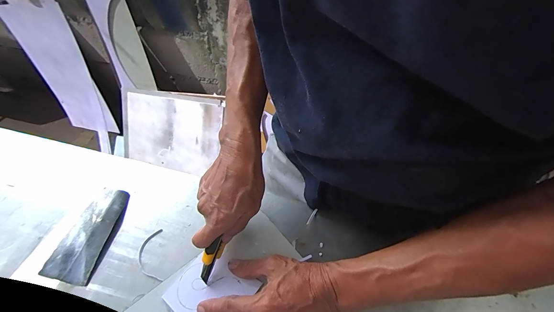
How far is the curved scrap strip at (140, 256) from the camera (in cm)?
38.2
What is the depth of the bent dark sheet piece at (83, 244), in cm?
39.4
